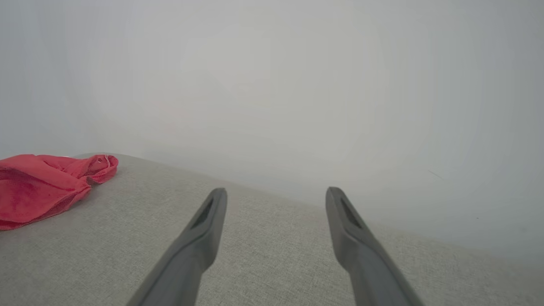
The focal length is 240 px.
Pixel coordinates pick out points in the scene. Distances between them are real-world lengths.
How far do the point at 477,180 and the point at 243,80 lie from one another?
16.94 inches

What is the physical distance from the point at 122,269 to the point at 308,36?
16.03 inches

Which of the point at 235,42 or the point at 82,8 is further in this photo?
the point at 82,8

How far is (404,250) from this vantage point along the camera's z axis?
0.281 m

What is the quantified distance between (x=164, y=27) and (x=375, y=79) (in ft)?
1.404

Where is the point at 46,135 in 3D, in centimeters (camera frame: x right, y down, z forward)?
(-77.8, -5.9, 81.3)

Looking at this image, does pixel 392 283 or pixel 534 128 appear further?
pixel 534 128

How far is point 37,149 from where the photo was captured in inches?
32.34

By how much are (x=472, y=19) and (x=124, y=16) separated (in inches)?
25.39

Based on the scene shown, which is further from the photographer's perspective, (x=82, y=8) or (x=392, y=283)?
(x=82, y=8)

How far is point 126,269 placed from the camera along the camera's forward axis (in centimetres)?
25.8

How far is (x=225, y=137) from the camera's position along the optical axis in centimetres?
55.3

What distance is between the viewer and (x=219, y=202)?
0.101 metres

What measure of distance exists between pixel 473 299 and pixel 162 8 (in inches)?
25.52

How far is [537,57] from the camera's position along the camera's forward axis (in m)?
0.294

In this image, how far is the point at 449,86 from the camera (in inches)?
13.65

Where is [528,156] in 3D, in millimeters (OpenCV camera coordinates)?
(366, 5, 339)

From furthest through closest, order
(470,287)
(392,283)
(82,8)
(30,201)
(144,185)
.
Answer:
(82,8) → (144,185) → (30,201) → (470,287) → (392,283)

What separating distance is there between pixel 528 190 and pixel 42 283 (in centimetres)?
64.2

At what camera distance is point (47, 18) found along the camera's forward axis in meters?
0.635

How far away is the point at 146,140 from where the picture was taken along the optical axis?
2.190 feet

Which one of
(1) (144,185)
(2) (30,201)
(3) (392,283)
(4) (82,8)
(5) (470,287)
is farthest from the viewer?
(4) (82,8)

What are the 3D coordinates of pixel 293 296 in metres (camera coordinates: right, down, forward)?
(0.020, 0.133, 0.227)
